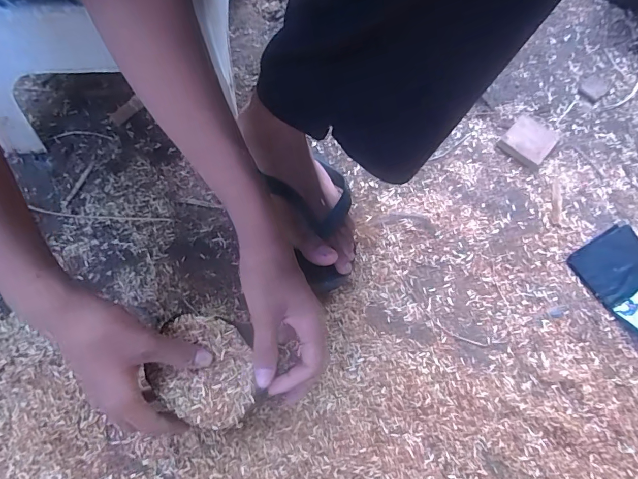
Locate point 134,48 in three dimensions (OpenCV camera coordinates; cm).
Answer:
(-13.4, -13.8, 29.1)

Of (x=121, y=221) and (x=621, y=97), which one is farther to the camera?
(x=621, y=97)

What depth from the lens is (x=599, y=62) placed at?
0.597m

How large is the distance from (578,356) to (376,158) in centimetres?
31.0

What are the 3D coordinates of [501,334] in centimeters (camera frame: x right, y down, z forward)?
(20.2, 10.6, 45.1)

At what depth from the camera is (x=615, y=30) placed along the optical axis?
0.621 metres

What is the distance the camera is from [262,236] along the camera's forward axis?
12.57 inches

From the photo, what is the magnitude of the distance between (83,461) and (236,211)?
303 millimetres

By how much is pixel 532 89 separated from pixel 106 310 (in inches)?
23.73

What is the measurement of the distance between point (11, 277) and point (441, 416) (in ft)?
1.298

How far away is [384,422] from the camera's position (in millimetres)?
405

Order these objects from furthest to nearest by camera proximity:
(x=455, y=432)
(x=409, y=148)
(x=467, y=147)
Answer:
(x=467, y=147), (x=455, y=432), (x=409, y=148)

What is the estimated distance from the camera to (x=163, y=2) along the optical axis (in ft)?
0.897

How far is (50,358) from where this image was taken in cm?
42.3

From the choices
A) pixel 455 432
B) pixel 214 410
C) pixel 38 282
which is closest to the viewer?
pixel 38 282

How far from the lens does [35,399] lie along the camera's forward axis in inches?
15.89

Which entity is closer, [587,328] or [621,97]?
[587,328]

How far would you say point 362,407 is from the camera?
41.2 centimetres

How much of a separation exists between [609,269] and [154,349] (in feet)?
1.623

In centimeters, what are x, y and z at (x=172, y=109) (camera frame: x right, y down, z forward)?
(-11.3, -10.0, 30.8)

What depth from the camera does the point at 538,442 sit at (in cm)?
40.9

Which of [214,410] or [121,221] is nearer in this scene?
[214,410]

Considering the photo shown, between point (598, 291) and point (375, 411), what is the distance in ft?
0.965
